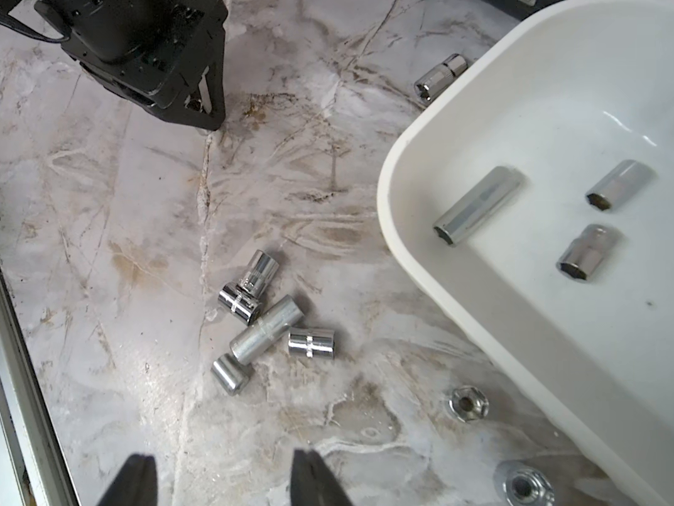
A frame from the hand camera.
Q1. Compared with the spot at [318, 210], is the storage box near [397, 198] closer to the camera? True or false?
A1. True

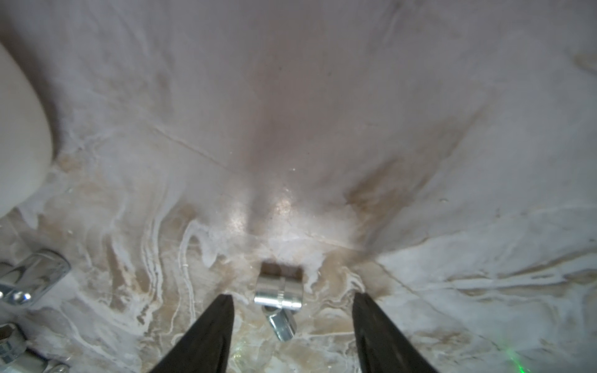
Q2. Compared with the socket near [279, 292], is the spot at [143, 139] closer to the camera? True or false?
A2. True

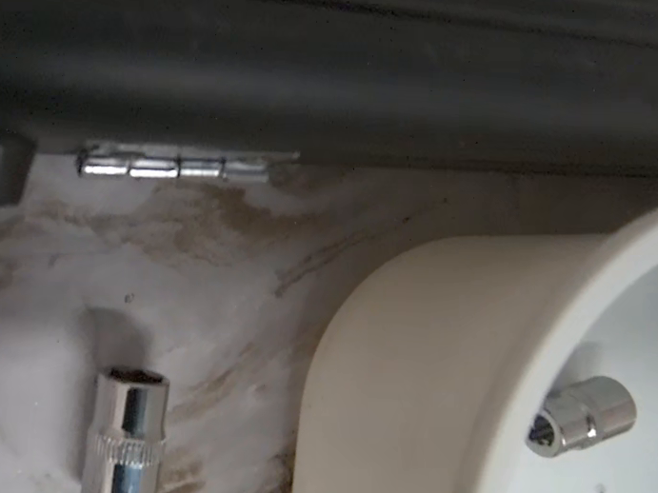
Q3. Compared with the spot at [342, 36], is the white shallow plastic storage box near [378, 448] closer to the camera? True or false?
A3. False

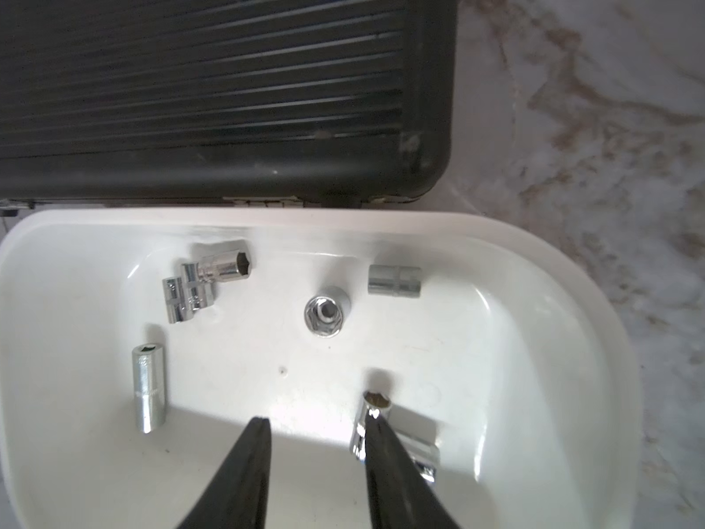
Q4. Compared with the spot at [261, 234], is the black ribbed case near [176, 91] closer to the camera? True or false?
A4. True

